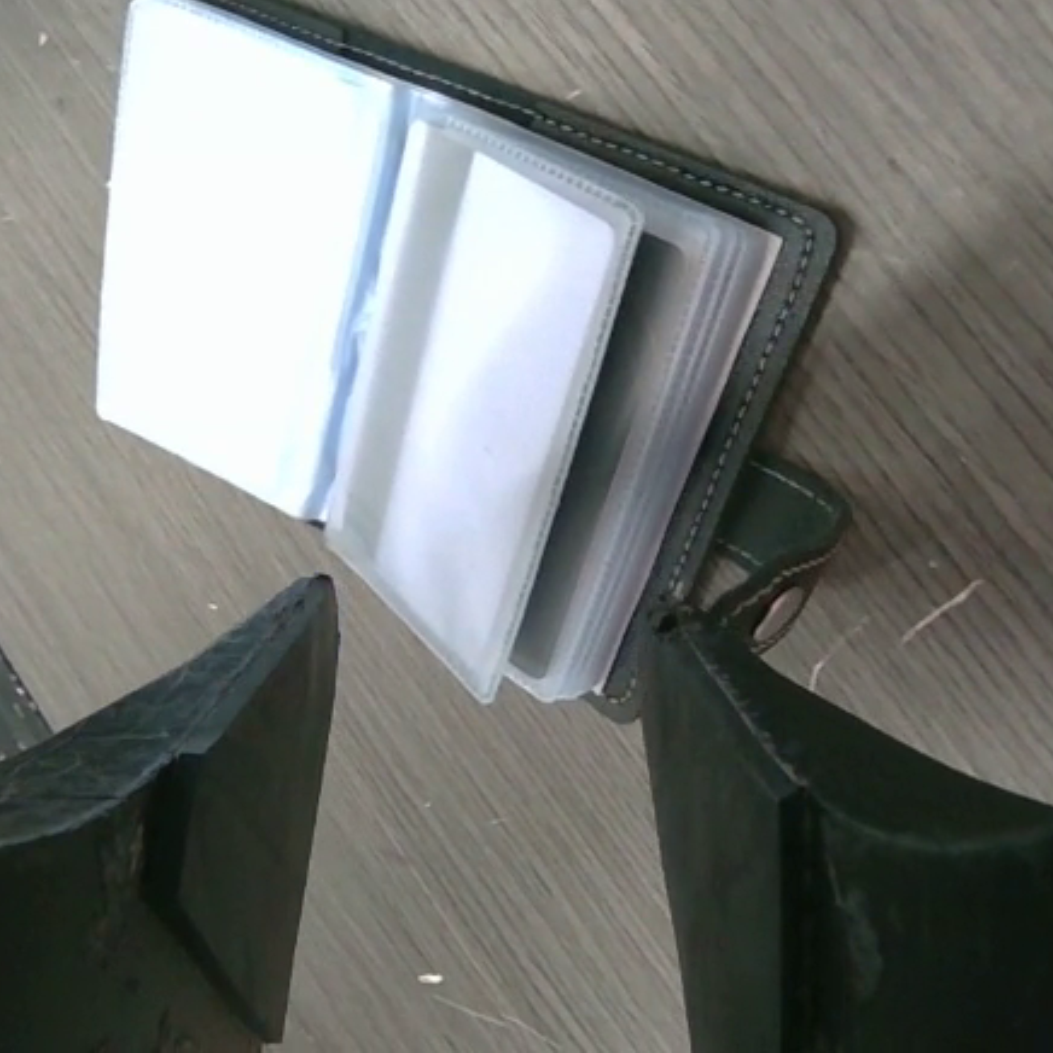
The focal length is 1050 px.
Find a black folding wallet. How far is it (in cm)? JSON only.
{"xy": [527, 291], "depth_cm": 16.7}
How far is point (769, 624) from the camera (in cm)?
18.3
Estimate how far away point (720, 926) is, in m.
0.092
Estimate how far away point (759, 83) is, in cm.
16.1
